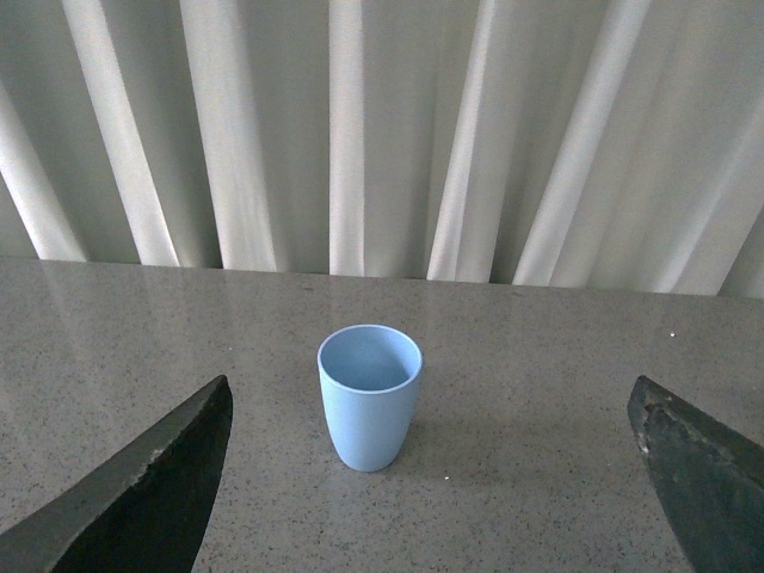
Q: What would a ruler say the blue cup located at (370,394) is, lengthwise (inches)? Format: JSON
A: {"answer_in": 4.7}
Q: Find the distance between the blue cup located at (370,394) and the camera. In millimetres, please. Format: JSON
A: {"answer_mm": 327}
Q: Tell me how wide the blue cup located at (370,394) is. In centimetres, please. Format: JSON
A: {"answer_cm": 6.9}
